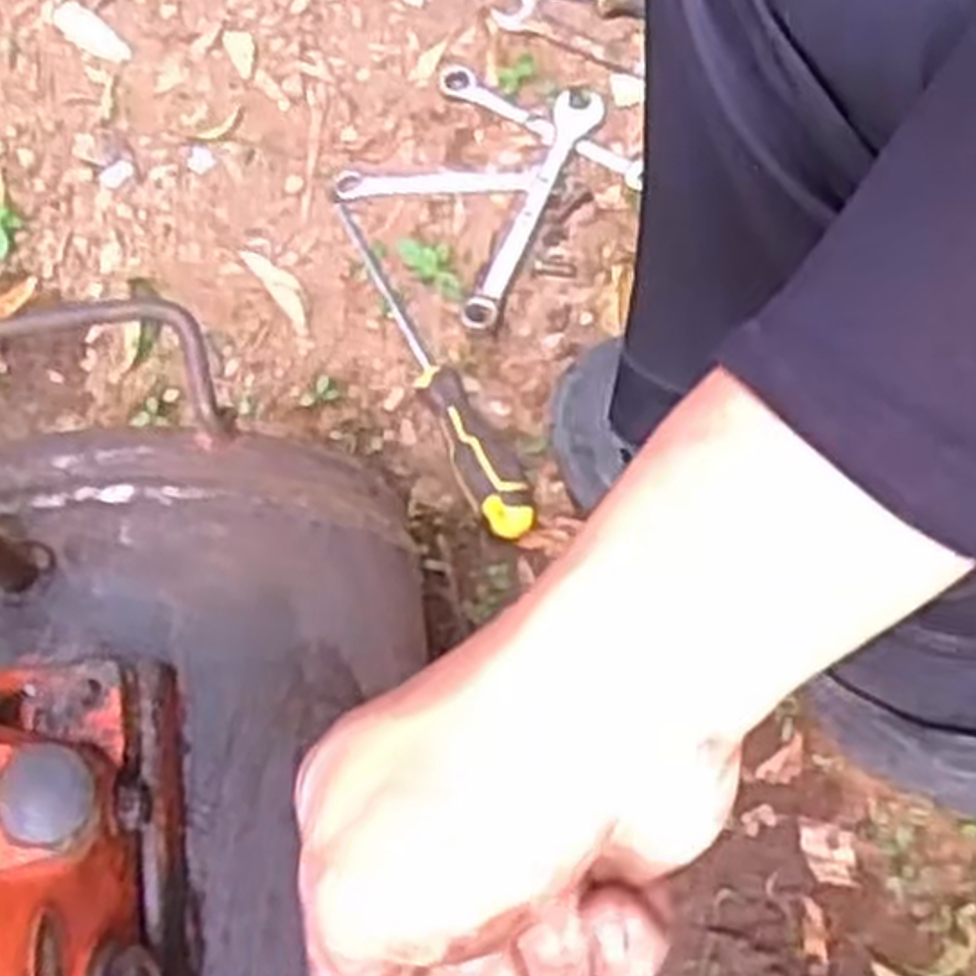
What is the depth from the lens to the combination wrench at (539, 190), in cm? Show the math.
Edges: (587, 93), (469, 328)
Physical size across the view ≈ 16.2 cm
Size in the image = √((587 − 469)² + (328 − 93)²) = 263 px
Focal length ≈ 1390 px
Depth = focal length × physical size ÷ size in the image = 1390 × 16.2 ÷ 263 = 85.6 cm
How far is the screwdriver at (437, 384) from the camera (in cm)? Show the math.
Edges: (345, 198), (516, 540)
Physical size across the view ≈ 22.2 cm
Size in the image = √((516 − 345)² + (540 − 198)²) = 382 px
Depth = focal length × physical size ÷ size in the image = 1390 × 22.2 ÷ 382 = 80.8 cm
